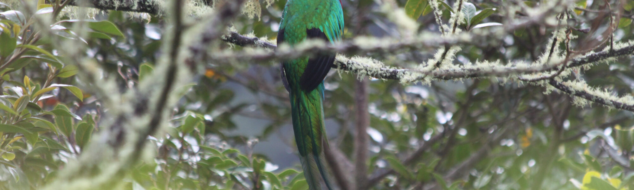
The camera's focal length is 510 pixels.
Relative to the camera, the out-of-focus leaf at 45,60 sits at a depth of 79 cm.
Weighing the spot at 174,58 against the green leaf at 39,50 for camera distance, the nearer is the spot at 174,58.
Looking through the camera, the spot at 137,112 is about 38 cm away.
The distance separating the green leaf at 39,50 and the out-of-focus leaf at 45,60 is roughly 7 cm.
